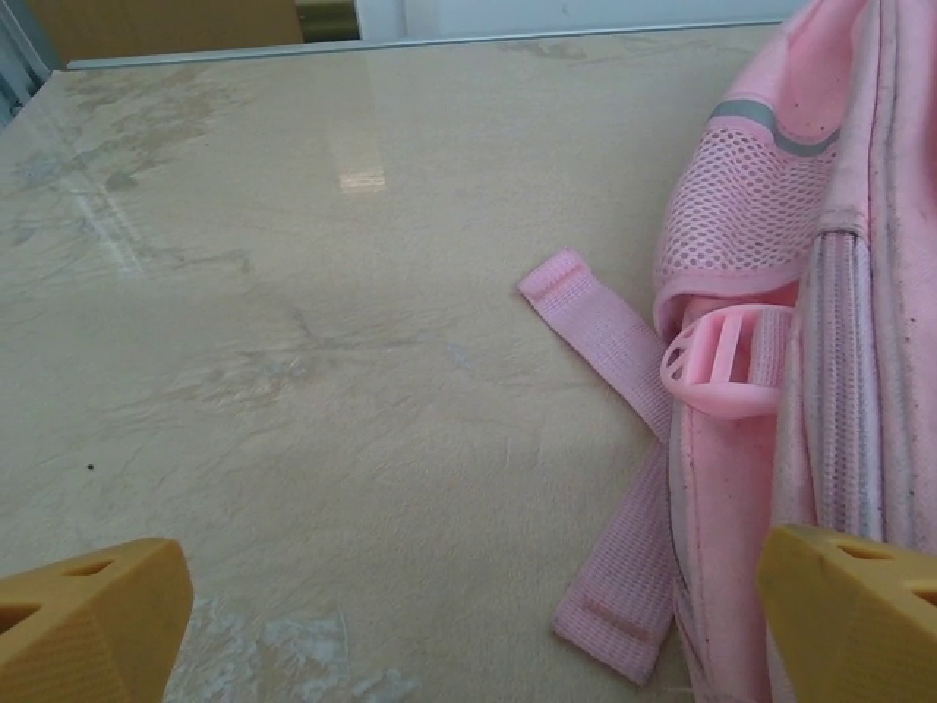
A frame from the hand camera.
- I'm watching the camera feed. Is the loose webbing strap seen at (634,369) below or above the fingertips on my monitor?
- above
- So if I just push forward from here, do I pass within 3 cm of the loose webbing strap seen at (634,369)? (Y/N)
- N
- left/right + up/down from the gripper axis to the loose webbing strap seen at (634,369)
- right: 58 mm and down: 21 mm
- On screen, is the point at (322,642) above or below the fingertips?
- below
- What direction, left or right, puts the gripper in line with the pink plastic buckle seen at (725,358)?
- right
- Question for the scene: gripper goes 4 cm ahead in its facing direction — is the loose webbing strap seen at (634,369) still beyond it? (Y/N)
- Y
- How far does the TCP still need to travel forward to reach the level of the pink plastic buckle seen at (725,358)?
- 66 mm
